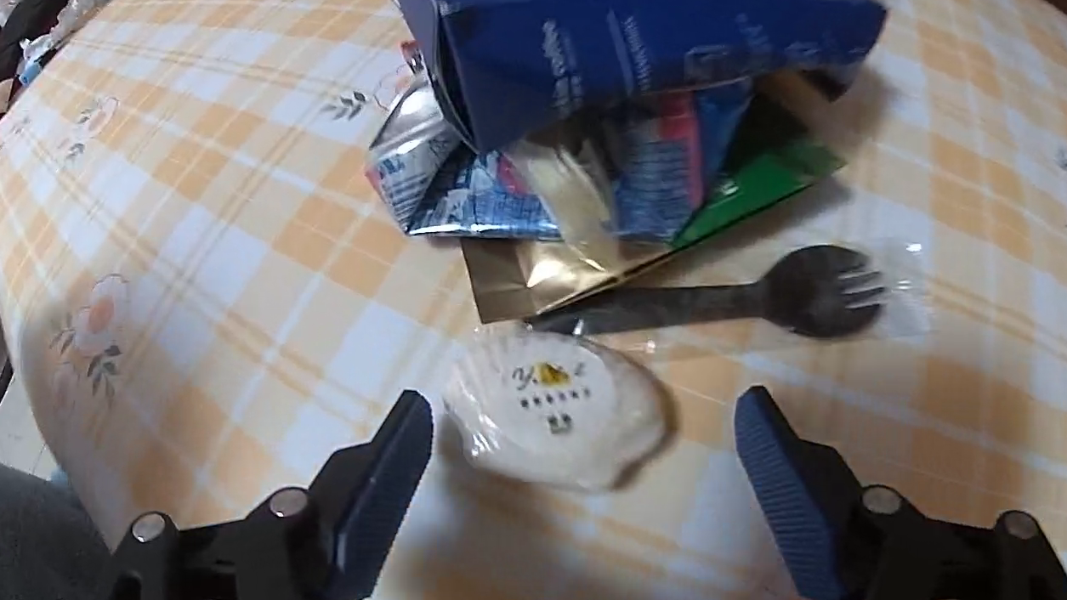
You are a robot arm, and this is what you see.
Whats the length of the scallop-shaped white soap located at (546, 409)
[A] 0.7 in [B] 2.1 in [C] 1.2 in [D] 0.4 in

B

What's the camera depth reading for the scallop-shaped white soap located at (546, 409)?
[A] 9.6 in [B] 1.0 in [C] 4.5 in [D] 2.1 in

C

